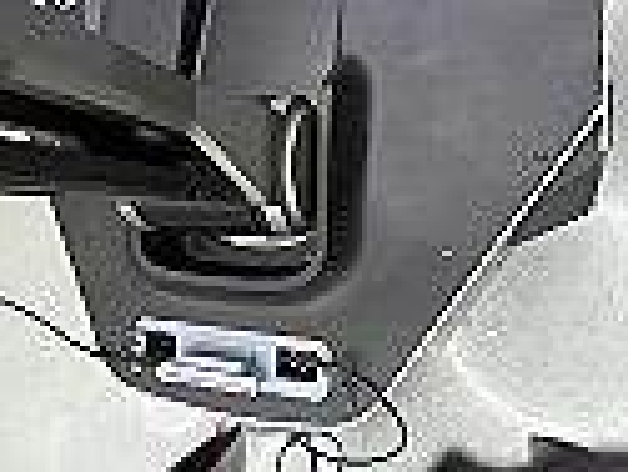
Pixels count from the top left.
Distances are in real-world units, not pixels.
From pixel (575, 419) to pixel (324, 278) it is 488 mm.
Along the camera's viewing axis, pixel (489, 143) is 379 mm out.
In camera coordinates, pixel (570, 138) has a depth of 359 mm.
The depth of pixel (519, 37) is 378 mm.
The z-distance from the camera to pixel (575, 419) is 643 mm.
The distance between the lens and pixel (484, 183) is 378 mm.
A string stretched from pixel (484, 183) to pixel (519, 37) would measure 127 mm.
